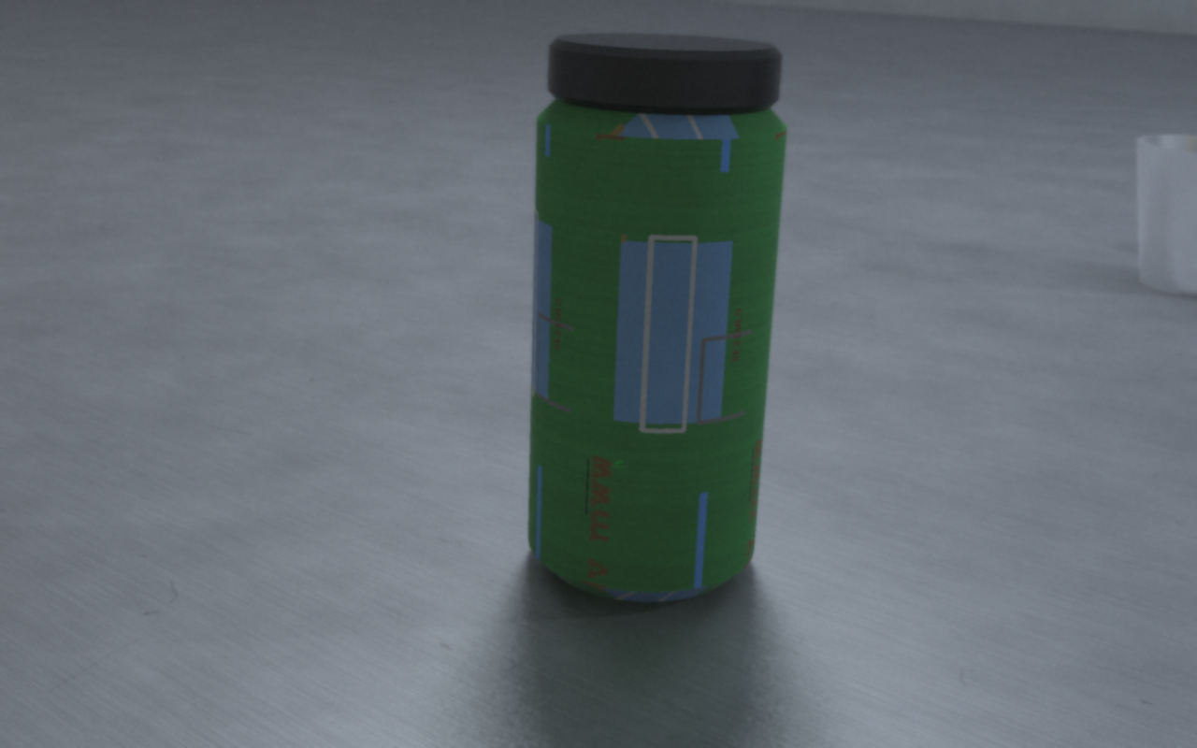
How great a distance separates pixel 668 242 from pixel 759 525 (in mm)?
120

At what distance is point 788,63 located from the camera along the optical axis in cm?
202.6

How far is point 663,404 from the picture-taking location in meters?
0.34

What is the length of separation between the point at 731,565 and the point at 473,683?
0.266ft

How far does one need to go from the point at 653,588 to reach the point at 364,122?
959 millimetres

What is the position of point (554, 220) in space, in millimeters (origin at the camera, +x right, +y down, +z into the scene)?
(-11, -38, 334)

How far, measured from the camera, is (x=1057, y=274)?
0.74 m

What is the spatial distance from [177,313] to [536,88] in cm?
101.1

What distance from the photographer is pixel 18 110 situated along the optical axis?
4.019 ft

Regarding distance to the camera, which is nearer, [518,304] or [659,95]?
[659,95]

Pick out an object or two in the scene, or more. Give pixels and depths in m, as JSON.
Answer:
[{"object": "jar", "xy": [653, 309], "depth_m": 0.327}]

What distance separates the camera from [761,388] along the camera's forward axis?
353 mm

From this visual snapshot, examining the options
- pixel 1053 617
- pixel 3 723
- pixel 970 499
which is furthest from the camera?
pixel 970 499

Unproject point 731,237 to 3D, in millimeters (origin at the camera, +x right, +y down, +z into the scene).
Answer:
(32, -33, 326)

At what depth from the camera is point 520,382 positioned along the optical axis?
53.0 cm

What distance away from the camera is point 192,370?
530 millimetres

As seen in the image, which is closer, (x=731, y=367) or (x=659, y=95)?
(x=659, y=95)

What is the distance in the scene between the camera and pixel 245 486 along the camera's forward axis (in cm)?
42.2
